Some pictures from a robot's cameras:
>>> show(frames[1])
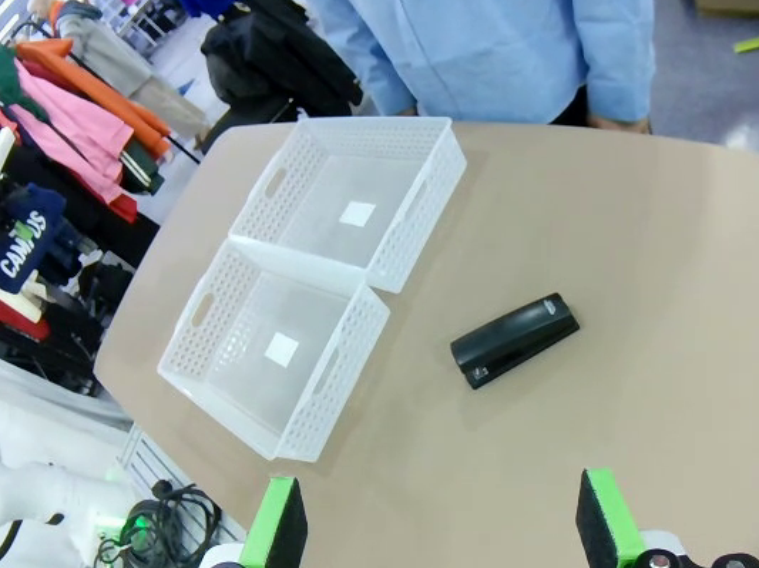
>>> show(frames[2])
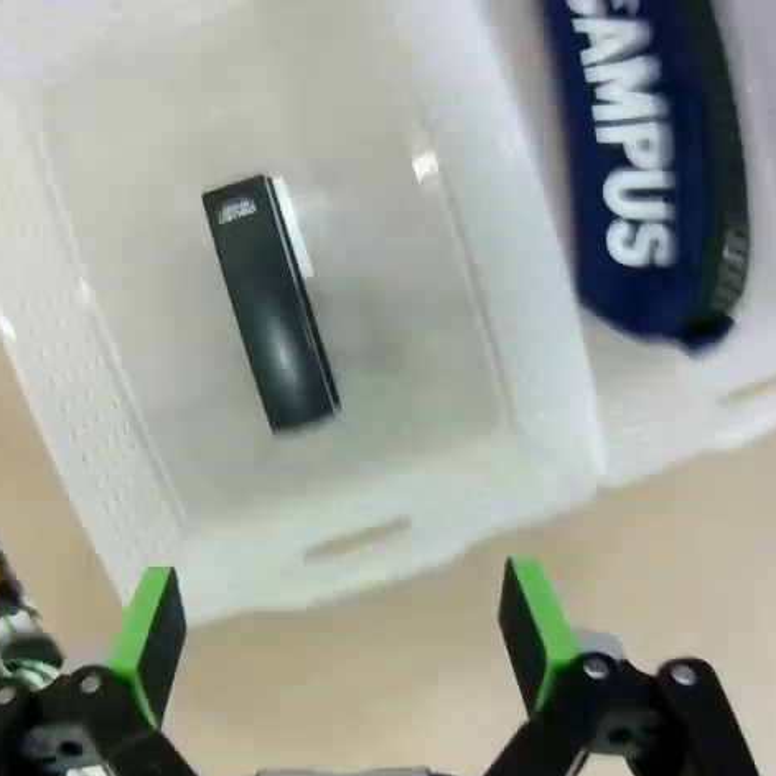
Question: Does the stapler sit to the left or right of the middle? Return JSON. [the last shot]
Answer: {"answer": "left"}

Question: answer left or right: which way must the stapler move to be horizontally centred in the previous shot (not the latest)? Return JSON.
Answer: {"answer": "left"}

